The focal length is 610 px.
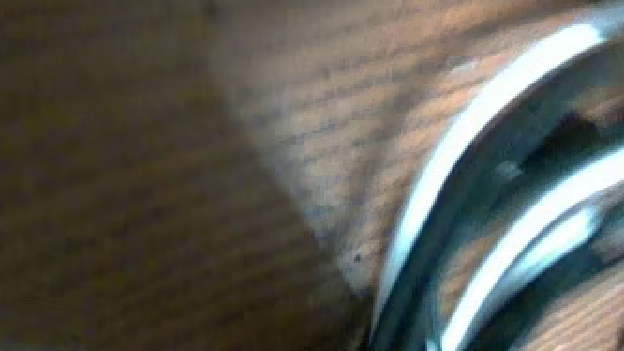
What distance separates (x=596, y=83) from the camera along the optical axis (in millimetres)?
103

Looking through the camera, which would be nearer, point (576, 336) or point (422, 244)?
point (422, 244)

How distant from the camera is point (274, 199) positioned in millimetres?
79

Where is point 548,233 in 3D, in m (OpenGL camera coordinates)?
(0.043, -0.011, -0.108)

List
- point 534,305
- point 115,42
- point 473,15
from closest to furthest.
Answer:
point 115,42
point 473,15
point 534,305

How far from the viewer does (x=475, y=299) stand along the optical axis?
10.3 centimetres

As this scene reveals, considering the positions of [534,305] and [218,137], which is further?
[534,305]

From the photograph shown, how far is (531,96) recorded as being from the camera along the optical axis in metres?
0.096

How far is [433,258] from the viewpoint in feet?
0.313

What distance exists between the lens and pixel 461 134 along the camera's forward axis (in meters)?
0.091

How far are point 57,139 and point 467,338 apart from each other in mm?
74

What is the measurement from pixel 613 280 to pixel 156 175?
0.104 meters

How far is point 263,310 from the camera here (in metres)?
0.084

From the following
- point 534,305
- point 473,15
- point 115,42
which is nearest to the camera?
point 115,42

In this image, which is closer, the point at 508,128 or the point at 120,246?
the point at 120,246

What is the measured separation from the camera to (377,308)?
0.096 m

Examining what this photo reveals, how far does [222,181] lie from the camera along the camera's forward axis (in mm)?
75

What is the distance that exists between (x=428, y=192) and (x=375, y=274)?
1.5 cm

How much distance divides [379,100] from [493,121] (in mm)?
23

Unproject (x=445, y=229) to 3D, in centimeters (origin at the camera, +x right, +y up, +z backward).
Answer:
(2.1, -0.9, -9.5)

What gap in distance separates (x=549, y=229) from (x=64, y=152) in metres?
0.082

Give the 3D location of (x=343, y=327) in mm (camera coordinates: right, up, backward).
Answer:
(5, -24, -93)
